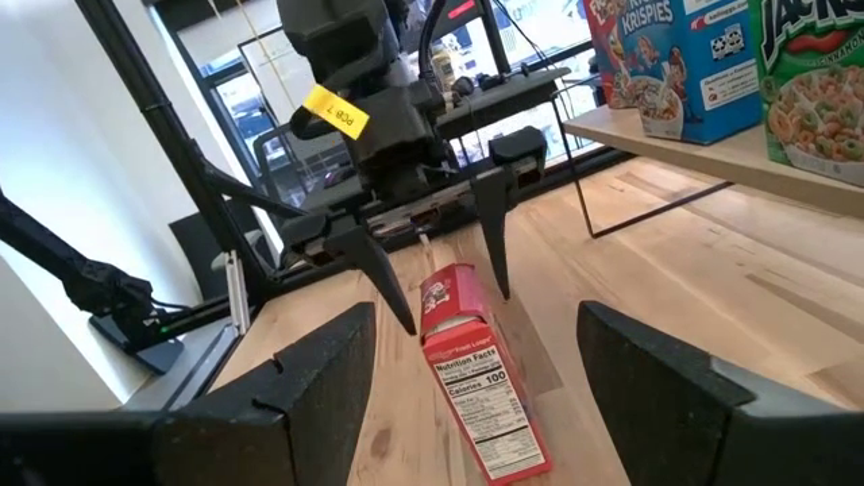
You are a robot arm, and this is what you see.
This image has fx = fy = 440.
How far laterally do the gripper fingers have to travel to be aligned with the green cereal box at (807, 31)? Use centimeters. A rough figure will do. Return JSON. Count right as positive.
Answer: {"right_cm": 13}
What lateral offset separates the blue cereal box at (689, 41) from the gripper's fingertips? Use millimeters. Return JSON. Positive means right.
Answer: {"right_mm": 126}
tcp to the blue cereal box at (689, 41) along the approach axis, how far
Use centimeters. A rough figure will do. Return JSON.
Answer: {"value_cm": 17}
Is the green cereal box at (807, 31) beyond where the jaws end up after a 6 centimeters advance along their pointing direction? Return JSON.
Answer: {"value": true}
